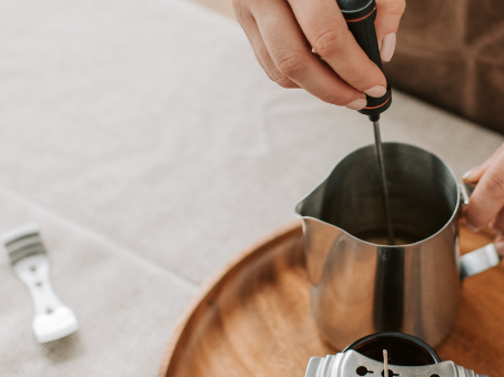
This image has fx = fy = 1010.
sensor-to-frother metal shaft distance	25 in.
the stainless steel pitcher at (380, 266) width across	5 in.
